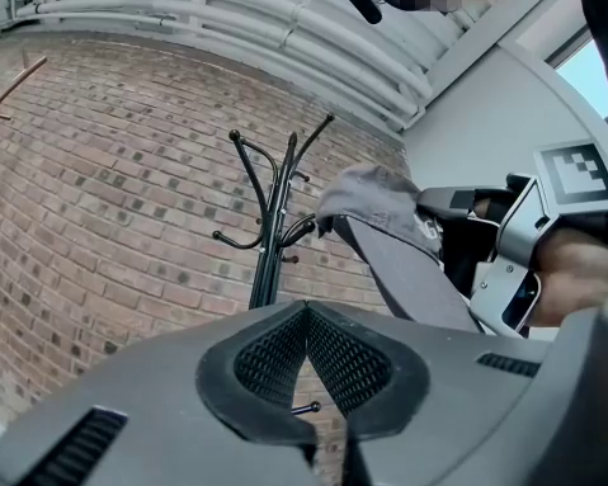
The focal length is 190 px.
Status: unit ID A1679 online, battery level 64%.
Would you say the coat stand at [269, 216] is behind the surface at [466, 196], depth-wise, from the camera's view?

Yes

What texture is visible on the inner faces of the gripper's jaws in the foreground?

The inner faces have a raised, grid-like texture.

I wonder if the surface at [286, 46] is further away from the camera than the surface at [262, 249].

Yes

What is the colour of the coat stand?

Black

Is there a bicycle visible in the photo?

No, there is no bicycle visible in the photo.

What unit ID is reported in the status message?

The reported unit ID is A1679.

